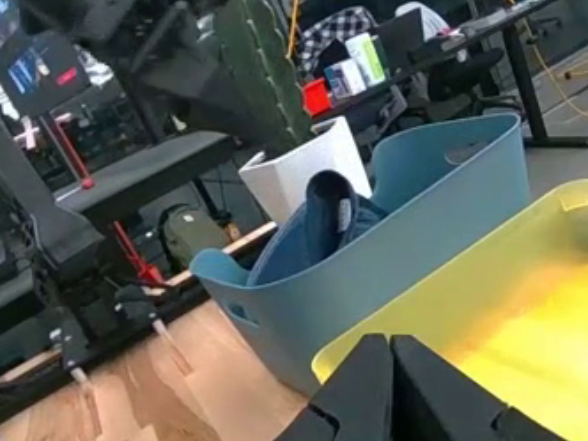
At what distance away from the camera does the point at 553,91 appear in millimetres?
4316

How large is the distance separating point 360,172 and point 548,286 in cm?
31.3

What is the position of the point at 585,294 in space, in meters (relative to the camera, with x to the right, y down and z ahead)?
(0.215, 0.054, 0.401)

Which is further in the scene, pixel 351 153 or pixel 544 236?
pixel 351 153

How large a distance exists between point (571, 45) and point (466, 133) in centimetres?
469.9

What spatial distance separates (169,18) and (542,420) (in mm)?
333

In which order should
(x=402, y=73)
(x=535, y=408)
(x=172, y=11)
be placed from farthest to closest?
(x=402, y=73), (x=172, y=11), (x=535, y=408)

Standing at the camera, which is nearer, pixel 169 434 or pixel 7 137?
pixel 169 434

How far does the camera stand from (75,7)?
1.410 ft

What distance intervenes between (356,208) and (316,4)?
3.591 metres

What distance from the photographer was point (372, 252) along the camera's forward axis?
369 millimetres

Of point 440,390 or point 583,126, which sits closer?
point 440,390

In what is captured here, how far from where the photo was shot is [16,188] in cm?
66.7

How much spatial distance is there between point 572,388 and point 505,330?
3.30 inches

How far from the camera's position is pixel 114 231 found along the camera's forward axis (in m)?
1.203

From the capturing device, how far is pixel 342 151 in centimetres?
68.1

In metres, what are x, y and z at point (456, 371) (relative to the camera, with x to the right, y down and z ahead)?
(0.025, 0.023, 0.083)

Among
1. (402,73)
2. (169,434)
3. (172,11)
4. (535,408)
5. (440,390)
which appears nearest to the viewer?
(440,390)

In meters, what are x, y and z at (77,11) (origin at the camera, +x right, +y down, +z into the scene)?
(-0.152, -0.147, 0.431)

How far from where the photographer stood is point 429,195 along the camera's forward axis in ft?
1.273

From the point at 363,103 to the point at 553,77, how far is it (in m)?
2.482

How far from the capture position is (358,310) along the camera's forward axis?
1.222 feet

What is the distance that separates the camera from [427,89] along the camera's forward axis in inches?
161.56
